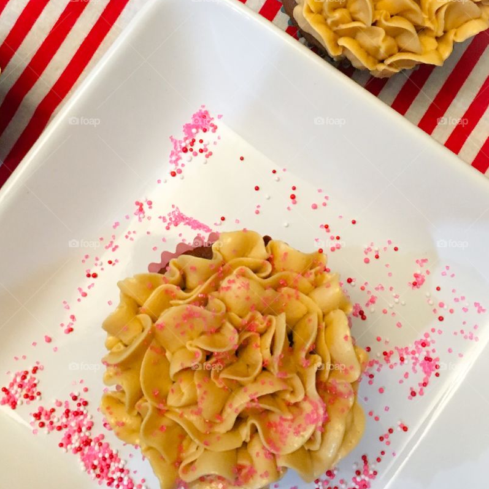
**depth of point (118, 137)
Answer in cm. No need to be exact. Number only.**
27

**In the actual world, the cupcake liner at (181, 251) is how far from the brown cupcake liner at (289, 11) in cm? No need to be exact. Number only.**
8

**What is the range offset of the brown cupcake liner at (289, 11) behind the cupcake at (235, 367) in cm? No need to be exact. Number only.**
4

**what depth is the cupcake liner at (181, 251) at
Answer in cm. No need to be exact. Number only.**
27

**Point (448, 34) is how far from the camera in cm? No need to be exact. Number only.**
25

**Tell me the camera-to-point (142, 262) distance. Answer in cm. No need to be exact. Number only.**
27

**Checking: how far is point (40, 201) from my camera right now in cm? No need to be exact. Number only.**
26

